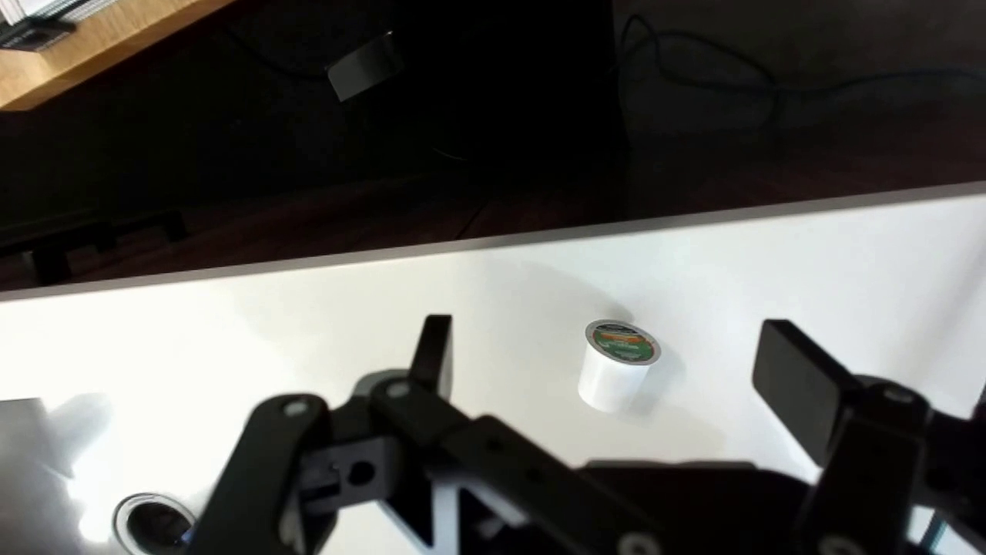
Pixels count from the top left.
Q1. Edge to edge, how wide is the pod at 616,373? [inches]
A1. About 1.7 inches across.

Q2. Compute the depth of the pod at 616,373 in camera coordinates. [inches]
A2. Estimated at 13.7 inches.

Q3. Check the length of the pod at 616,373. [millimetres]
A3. Looks like 60 millimetres.

